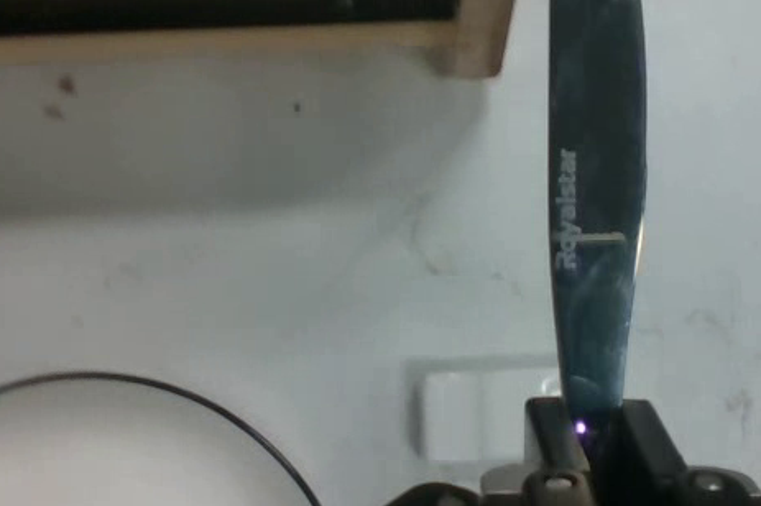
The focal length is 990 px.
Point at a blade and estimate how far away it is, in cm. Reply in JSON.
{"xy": [595, 4], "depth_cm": 17.7}
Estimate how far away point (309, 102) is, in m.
0.36
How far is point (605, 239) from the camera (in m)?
0.18
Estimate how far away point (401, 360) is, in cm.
34.5
